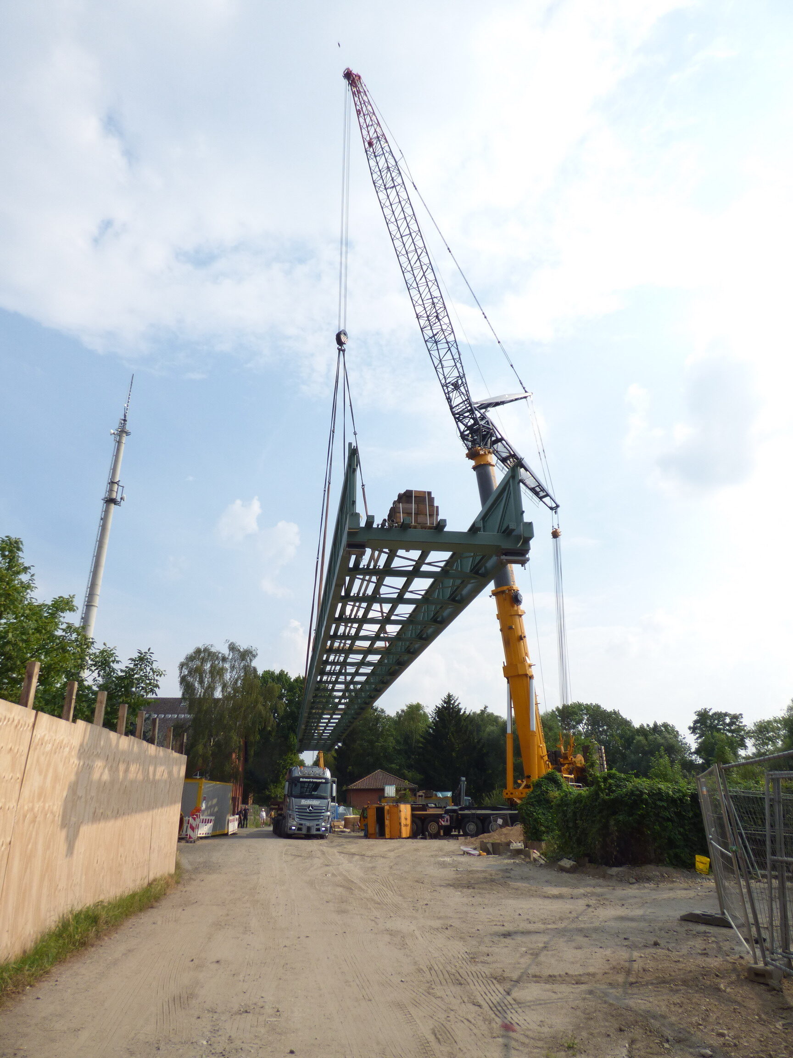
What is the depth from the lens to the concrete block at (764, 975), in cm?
635.5
